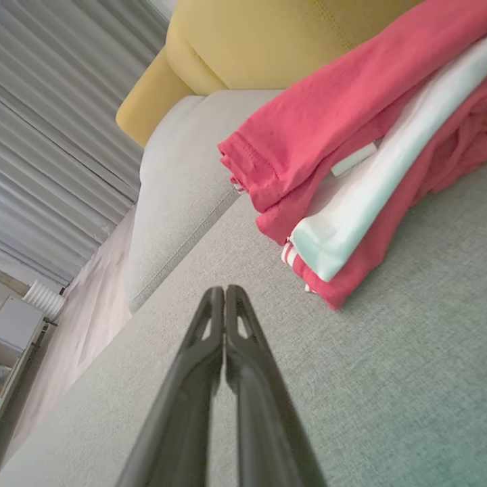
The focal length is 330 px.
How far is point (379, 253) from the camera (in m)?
0.173
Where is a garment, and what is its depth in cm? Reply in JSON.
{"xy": [352, 197], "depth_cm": 17.2}
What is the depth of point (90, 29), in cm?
295.2
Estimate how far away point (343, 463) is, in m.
0.140
